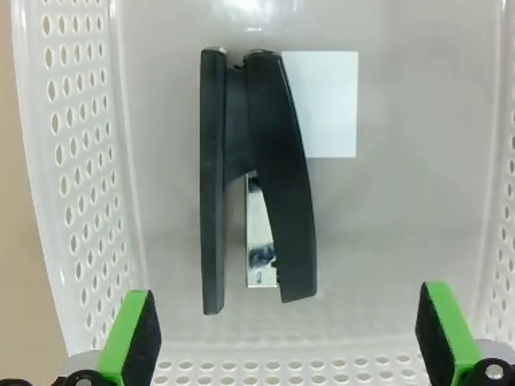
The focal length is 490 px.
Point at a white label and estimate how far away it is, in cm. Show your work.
Location: (323, 77)
Edge pixels: (319, 52), (319, 157)
Size in pixels = 157 - 52 = 105 px
Actual size ≈ 4.9 cm
Distance = focal length · actual size / size in pixels = 490 · 4.9 / 105 = 22.9 cm
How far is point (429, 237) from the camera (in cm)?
24.2
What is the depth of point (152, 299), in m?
0.13
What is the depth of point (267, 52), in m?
0.20
